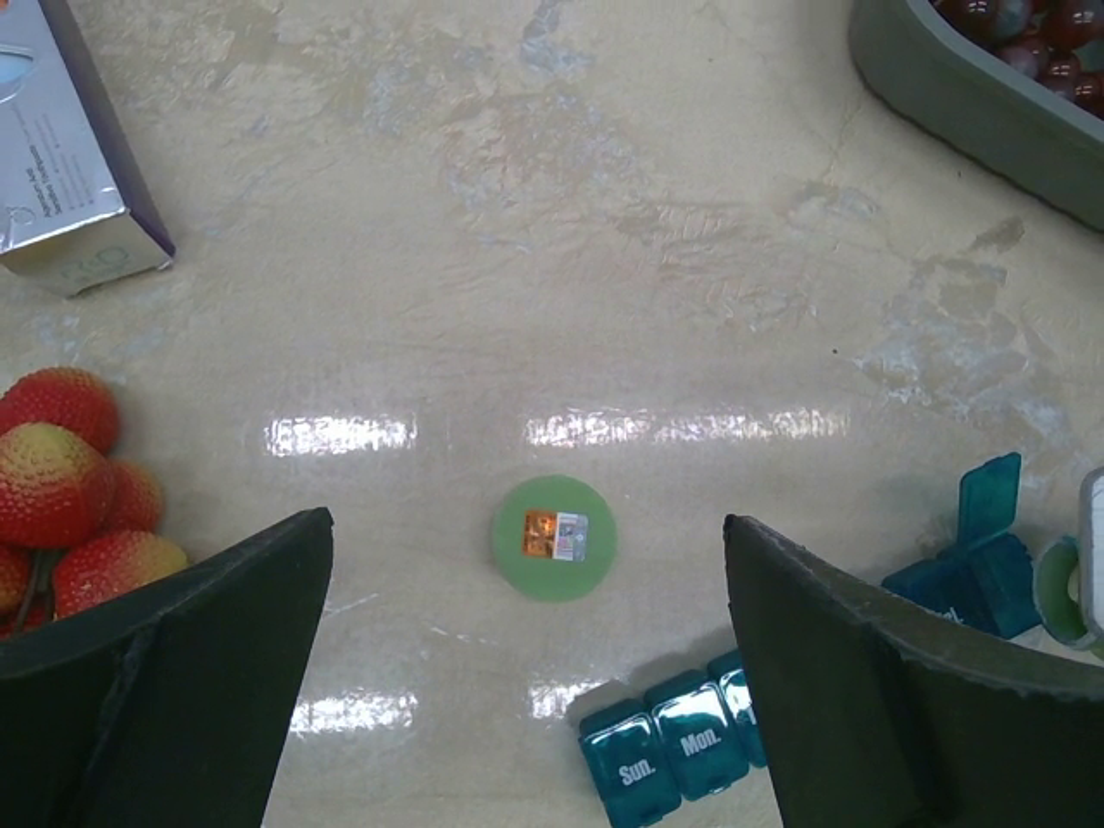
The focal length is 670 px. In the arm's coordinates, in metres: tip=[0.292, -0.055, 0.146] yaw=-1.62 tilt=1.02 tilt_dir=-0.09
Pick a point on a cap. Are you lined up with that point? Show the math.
Cap: at (552, 539)
Where the gripper would land if lowered vertically: (515, 533)
Error right in the picture ~ 0.015 m
Error up in the picture ~ -0.001 m
Picture right, in the arm's axes = (cos(yaw), sin(yaw)) = (cos(-1.62), sin(-1.62)) = (-0.049, -0.999)
Picture up, in the arm's axes = (-sin(yaw), cos(yaw)) = (0.999, -0.049)
Move = error right * picture right + error up * picture up = 0.015 * (-0.049, -0.999) + (-0.001) * (0.999, -0.049) = (-0.002, -0.015) m
Target = tip + move = (0.292, -0.055) + (-0.002, -0.015) = (0.290, -0.070) m
Distance to move = sqrt((-0.002)**2 + (-0.015)**2) = 0.015 m
Lined up (within 0.02 m)? 0.015 < 0.02, so yes
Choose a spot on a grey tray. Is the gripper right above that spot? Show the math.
Grey tray: at (966, 87)
Where the gripper would land if lowered vertically: (515, 533)
Error right in the picture ~ 0.182 m
Error up in the picture ~ 0.182 m
Picture right, in the arm's axes = (cos(yaw), sin(yaw)) = (cos(-1.62), sin(-1.62)) = (-0.049, -0.999)
Picture up, in the arm's axes = (-sin(yaw), cos(yaw)) = (0.999, -0.049)
Move = error right * picture right + error up * picture up = 0.182 * (-0.049, -0.999) + 0.182 * (0.999, -0.049) = (0.173, -0.191) m
Target = tip + move = (0.292, -0.055) + (0.173, -0.191) = (0.465, -0.246) m
Distance to move = sqrt(0.173**2 + (-0.191)**2) = 0.258 m
Lined up (within 0.02 m)? 0.258 >= 0.02, so no
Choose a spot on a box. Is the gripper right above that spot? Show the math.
Box: at (61, 156)
Where the gripper would land if lowered vertically: (515, 533)
Error right in the picture ~ -0.166 m
Error up in the picture ~ 0.132 m
Picture right, in the arm's axes = (cos(yaw), sin(yaw)) = (cos(-1.62), sin(-1.62)) = (-0.049, -0.999)
Picture up, in the arm's axes = (-sin(yaw), cos(yaw)) = (0.999, -0.049)
Move = error right * picture right + error up * picture up = -0.166 * (-0.049, -0.999) + 0.132 * (0.999, -0.049) = (0.140, 0.159) m
Target = tip + move = (0.292, -0.055) + (0.140, 0.159) = (0.432, 0.104) m
Distance to move = sqrt(0.140**2 + 0.159**2) = 0.212 m
Lined up (within 0.02 m)? 0.212 >= 0.02, so no
